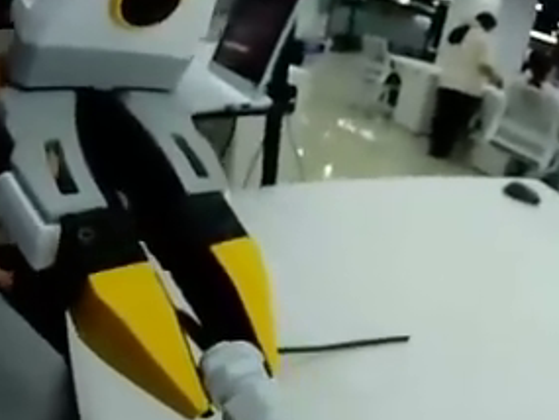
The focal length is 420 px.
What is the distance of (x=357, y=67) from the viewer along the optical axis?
5310mm

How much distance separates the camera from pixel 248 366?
0.356ft

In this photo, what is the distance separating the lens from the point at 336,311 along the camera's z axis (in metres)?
0.449

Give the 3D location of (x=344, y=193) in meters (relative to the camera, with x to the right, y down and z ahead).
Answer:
(0.114, -0.032, 0.739)

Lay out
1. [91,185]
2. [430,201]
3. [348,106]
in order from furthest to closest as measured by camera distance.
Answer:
[348,106]
[430,201]
[91,185]

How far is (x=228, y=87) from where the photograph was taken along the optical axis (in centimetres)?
74.2

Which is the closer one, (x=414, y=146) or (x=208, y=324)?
(x=208, y=324)

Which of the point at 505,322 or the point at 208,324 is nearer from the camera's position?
the point at 208,324

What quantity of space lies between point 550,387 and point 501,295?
0.170m

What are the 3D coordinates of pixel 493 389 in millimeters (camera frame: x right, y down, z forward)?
(224, 176, 361)

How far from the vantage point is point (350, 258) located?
54.9 cm

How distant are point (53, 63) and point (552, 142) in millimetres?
3203

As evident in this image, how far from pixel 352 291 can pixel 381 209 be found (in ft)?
0.842

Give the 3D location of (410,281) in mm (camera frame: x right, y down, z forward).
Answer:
(171, 89, 518)

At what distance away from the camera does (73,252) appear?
110mm

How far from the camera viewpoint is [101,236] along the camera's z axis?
117 millimetres

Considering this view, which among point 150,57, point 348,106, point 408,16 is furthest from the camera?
point 408,16

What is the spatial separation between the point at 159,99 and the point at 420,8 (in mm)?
6581

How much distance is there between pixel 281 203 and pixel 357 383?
36.7 centimetres

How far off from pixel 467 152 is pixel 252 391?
159.74 inches

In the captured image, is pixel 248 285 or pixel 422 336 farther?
pixel 422 336

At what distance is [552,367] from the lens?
397mm

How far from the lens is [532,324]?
468 millimetres
